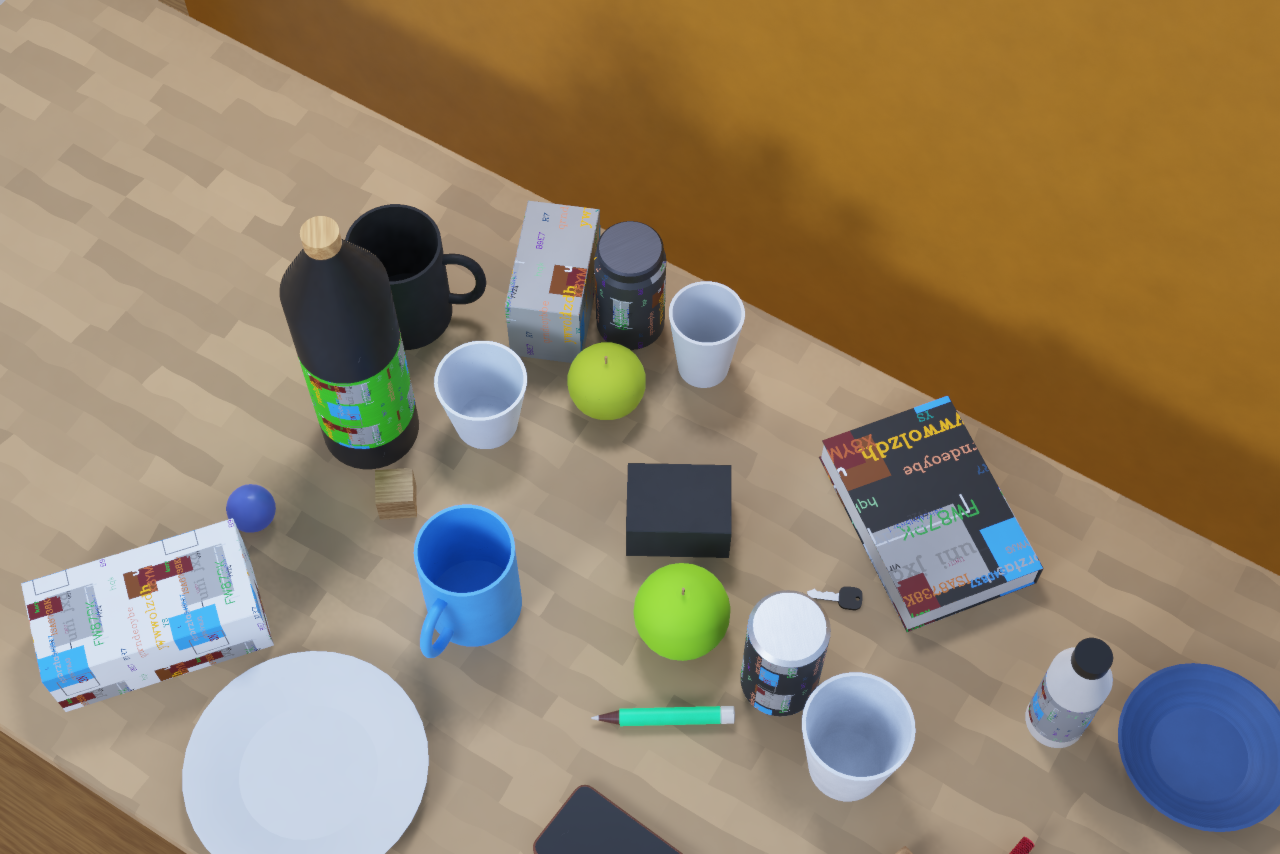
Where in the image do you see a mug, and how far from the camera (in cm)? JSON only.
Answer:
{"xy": [405, 258], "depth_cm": 171.1}

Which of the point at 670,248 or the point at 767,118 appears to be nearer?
the point at 767,118

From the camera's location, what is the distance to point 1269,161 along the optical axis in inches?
56.35

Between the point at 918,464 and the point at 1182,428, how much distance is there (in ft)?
1.095

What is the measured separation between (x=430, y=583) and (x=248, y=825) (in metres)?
0.248

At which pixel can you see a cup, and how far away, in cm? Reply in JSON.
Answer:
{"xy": [705, 323], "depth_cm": 166.9}

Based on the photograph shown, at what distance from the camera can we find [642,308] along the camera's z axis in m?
1.630

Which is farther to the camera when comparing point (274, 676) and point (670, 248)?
point (670, 248)

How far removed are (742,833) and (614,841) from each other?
10.5 cm

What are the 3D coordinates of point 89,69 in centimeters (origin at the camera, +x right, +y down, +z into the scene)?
(-56.5, -36.7, 185.6)

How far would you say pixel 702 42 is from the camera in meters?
1.713

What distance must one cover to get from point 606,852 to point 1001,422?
0.728 metres

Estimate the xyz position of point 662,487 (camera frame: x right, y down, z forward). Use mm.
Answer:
(20, 53, 1570)

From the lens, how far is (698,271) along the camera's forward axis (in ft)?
6.715

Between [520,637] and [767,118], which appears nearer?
[520,637]

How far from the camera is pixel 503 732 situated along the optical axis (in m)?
1.517

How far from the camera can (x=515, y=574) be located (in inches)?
59.10

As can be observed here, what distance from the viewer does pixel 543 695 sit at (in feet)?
5.029

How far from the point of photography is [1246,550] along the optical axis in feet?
6.164
